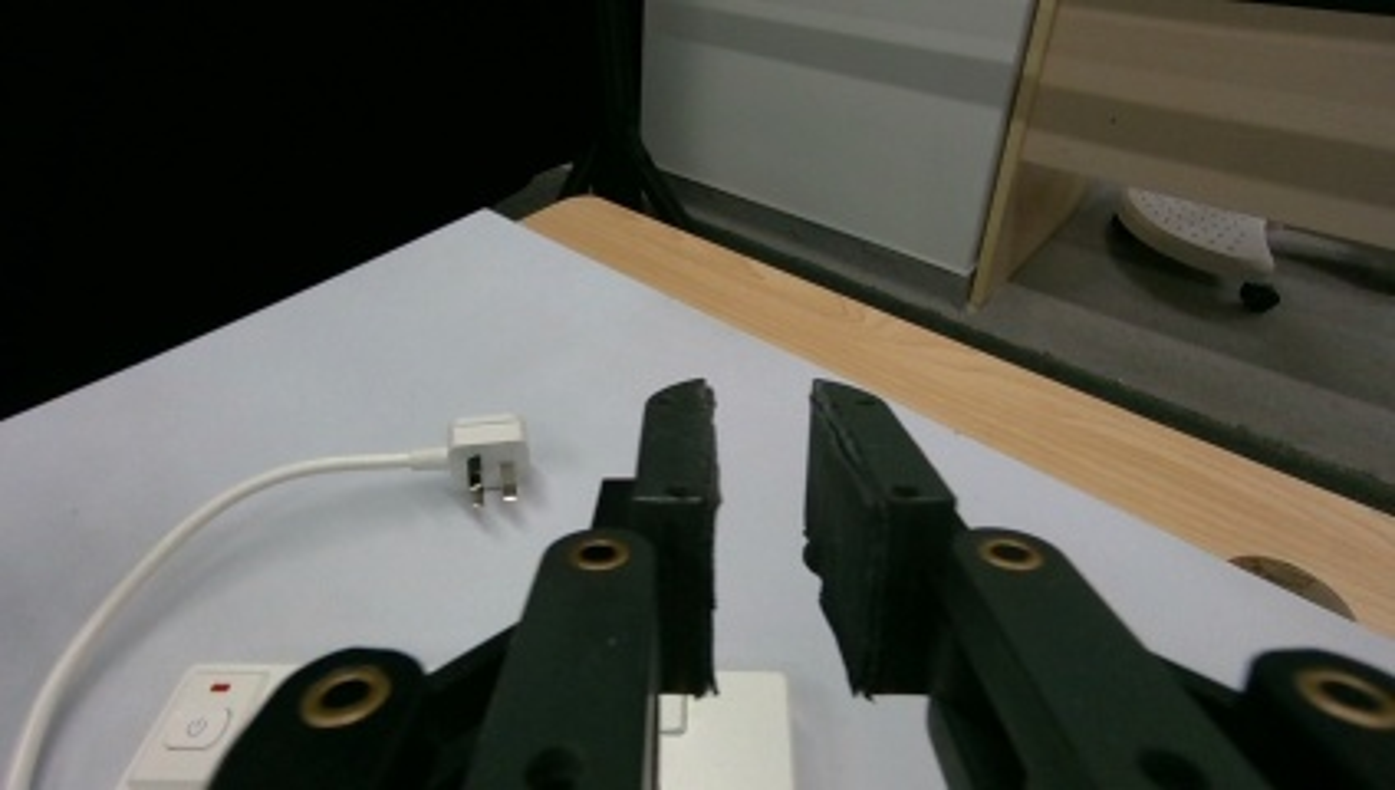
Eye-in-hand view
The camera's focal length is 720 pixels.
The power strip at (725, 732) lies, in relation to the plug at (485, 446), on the right side of it in the image.
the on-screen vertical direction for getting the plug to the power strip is down
